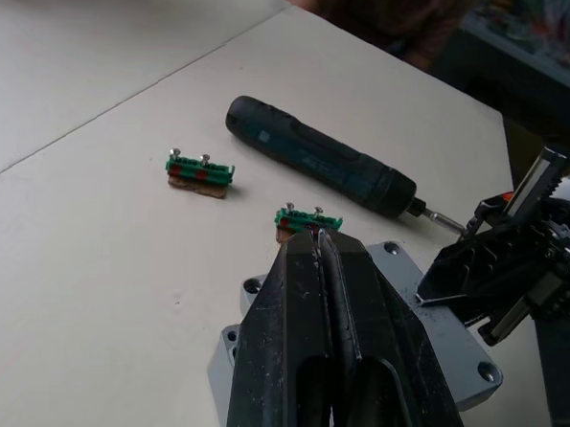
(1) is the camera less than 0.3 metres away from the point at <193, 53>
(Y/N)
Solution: N
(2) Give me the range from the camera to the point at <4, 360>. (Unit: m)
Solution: 0.17 metres
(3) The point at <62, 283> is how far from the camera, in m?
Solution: 0.20 metres
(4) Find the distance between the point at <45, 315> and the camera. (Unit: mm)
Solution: 190 millimetres
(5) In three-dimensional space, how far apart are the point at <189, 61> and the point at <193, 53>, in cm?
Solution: 2 centimetres
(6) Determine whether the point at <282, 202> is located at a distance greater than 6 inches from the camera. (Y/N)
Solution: Y
